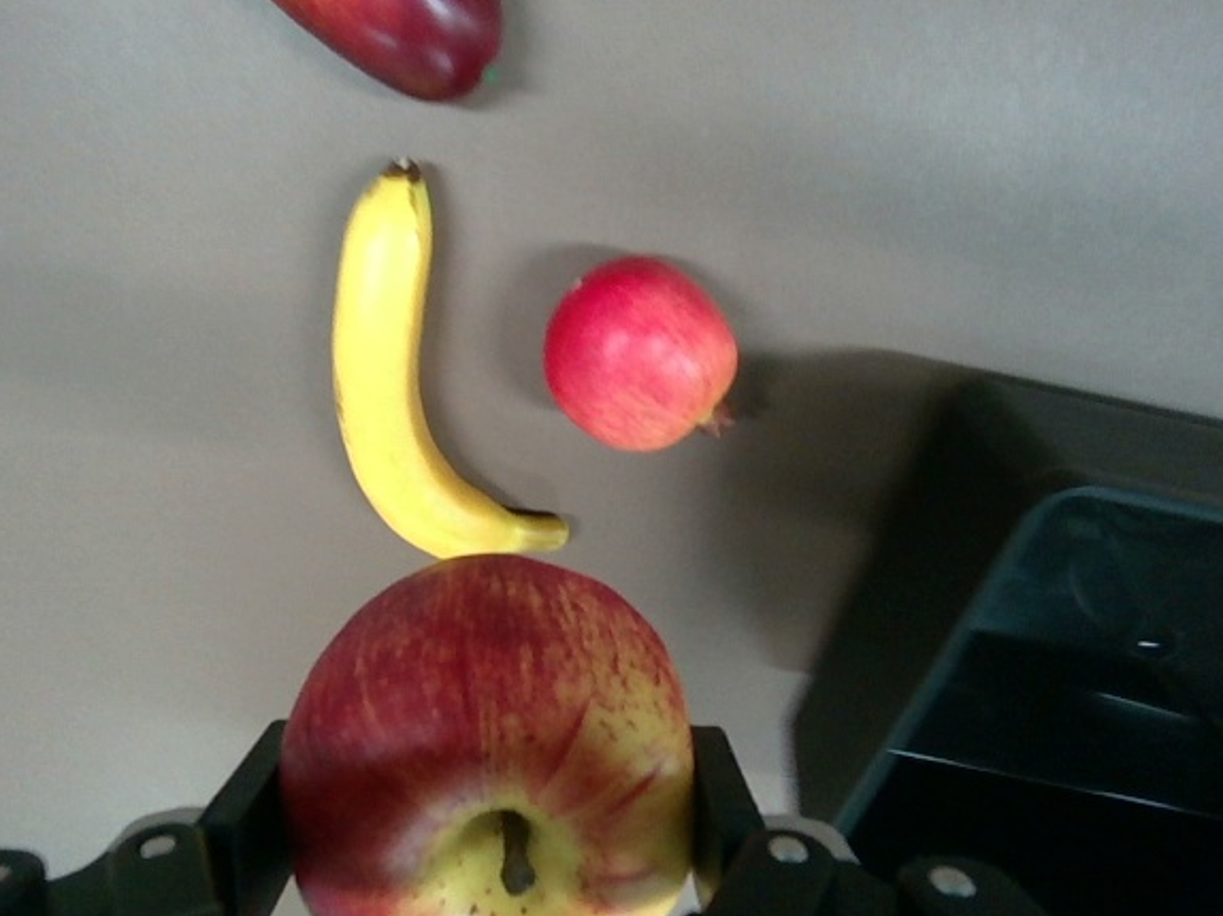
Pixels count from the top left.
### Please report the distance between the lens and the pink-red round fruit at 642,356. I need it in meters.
0.311 m

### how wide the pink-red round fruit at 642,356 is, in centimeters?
7.4 cm

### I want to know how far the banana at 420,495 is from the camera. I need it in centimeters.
37.7 cm

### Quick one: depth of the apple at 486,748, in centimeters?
12.5 cm

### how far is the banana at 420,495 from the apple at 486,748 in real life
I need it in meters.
0.259 m

